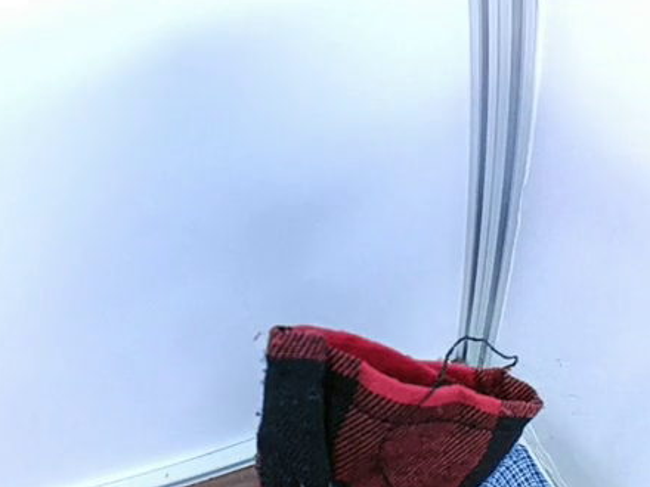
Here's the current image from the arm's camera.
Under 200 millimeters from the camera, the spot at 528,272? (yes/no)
No.
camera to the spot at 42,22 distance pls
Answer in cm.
21.0 centimeters.
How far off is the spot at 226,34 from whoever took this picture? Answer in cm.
25.1 centimeters.
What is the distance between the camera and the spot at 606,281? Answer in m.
0.296 meters.
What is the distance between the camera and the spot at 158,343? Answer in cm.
37.8 centimeters.
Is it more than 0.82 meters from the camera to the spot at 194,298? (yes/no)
No.
